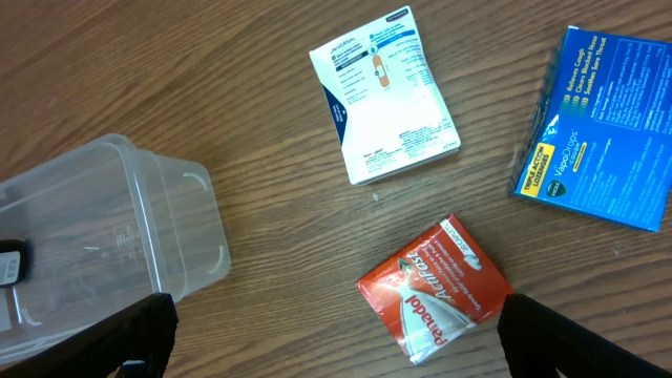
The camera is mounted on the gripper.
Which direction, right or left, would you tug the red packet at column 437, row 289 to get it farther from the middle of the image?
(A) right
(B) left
A
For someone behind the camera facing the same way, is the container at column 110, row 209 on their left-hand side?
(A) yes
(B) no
A
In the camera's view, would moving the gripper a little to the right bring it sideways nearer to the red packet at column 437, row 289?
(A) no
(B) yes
B
